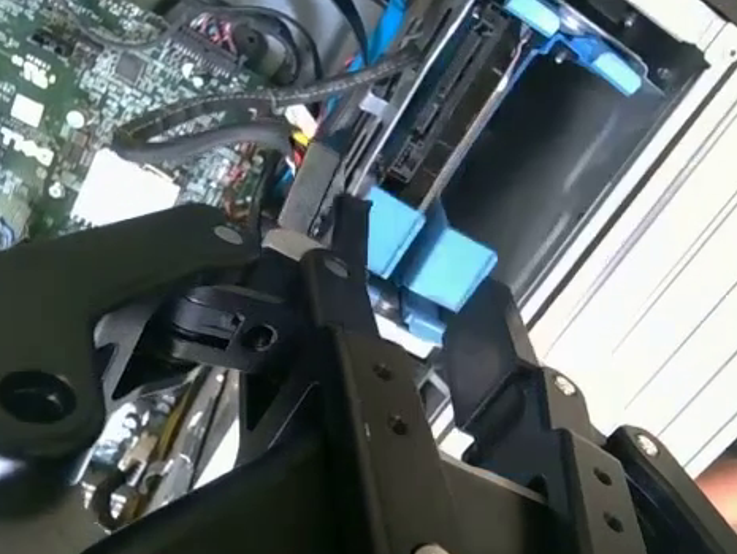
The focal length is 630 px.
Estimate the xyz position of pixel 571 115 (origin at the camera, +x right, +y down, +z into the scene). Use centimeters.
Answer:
(8.3, -6.6, 25.6)

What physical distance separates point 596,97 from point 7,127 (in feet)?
0.936

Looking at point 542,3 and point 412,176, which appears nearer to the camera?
point 542,3

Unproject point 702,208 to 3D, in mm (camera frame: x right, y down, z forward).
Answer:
(200, -41, 366)

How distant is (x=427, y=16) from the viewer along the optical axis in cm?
21.3

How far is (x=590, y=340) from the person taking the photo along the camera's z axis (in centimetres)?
40.5

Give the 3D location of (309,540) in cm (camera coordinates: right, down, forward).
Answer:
(-0.7, 2.9, 7.0)

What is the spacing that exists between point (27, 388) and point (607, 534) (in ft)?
0.242

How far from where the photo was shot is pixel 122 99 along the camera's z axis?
32.1 centimetres

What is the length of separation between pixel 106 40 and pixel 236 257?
0.815 ft

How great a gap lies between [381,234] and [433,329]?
0.129 feet

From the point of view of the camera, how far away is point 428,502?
0.237ft

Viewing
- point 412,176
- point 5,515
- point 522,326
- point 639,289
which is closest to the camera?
point 5,515

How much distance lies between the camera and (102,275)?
8.6cm

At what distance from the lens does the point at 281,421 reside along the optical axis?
0.326ft

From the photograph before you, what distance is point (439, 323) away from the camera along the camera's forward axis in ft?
0.729

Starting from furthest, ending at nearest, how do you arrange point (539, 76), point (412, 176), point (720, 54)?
point (539, 76) → point (412, 176) → point (720, 54)

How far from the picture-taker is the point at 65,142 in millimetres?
329

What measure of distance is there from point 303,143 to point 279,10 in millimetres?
84

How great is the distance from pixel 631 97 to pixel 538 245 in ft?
0.199

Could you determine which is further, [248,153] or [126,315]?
[248,153]

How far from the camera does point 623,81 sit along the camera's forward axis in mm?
185

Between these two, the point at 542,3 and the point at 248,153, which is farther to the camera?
the point at 248,153
